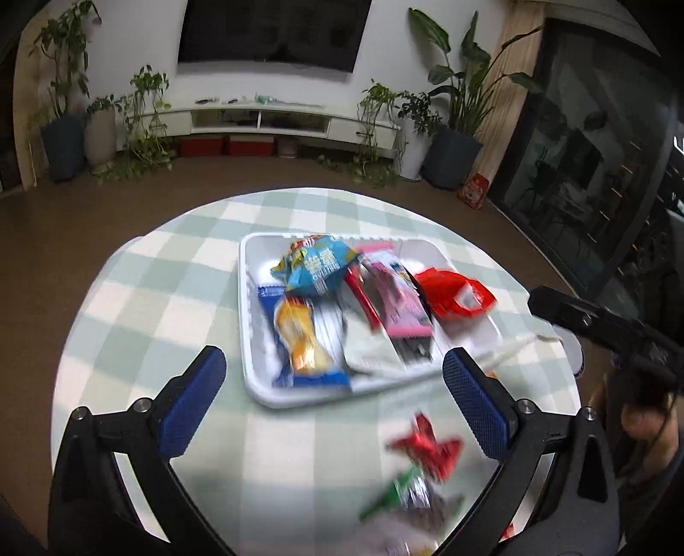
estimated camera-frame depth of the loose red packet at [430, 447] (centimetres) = 16.9
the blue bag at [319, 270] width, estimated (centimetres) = 7.1
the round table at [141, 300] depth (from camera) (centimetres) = 23.0
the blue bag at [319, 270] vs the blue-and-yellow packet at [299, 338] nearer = blue-and-yellow packet
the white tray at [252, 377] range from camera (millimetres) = 175
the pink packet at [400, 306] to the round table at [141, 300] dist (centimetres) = 26.8
